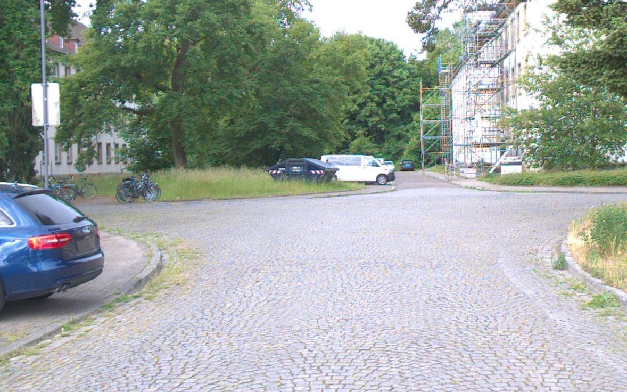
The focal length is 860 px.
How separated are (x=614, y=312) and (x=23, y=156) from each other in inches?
1590

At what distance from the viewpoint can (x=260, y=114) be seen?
7391 cm

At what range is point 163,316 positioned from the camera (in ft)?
32.3

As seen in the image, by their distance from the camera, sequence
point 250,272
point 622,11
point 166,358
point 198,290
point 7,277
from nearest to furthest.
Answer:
point 166,358 → point 7,277 → point 198,290 → point 250,272 → point 622,11

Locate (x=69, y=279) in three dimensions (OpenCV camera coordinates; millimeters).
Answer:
(-2680, 873, 9851)

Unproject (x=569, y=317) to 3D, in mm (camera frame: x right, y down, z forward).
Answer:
(2618, 1185, 8642)

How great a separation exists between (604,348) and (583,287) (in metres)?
3.70

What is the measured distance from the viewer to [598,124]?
42.7m

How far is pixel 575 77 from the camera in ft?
57.3

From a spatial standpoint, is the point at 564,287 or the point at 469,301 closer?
the point at 469,301

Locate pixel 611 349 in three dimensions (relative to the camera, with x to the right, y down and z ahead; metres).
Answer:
(2.46, 1.21, 6.96)

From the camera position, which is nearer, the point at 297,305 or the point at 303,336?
the point at 303,336

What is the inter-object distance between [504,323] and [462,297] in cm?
166

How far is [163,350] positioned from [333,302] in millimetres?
2877

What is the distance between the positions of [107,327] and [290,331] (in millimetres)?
2383

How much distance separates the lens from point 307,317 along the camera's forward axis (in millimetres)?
9109

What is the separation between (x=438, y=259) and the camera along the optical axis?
13.8 metres

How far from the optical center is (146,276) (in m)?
13.1

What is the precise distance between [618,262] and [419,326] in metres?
4.28

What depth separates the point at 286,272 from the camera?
1293 centimetres

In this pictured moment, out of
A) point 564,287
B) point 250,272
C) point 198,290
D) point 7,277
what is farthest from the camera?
point 250,272

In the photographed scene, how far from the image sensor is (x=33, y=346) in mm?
8597

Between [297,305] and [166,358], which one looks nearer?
[166,358]
